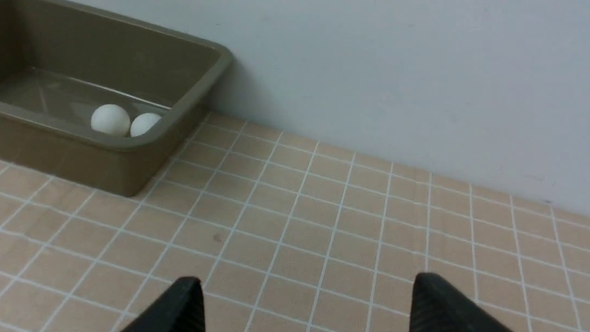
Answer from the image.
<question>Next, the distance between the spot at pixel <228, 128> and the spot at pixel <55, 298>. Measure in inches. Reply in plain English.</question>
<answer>Going straight from the spot at pixel <228, 128> to the spot at pixel <55, 298> covers 11.3 in.</answer>
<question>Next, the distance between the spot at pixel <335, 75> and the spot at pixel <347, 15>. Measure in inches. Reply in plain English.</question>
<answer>Going straight from the spot at pixel <335, 75> to the spot at pixel <347, 15> covers 2.7 in.</answer>
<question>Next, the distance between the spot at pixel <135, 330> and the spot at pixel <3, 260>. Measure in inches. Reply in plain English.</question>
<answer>Going straight from the spot at pixel <135, 330> to the spot at pixel <3, 260> covers 15.3 in.</answer>
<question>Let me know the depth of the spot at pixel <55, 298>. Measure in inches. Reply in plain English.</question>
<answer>From where the picture was taken, the spot at pixel <55, 298> is about 15.3 in away.</answer>
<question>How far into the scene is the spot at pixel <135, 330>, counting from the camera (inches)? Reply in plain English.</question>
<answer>From the lens, the spot at pixel <135, 330> is about 3.5 in away.</answer>
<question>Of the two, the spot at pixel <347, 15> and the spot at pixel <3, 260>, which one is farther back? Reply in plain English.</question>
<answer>In this photo, of the spot at pixel <347, 15> and the spot at pixel <3, 260>, the more distant one is the spot at pixel <347, 15>.</answer>
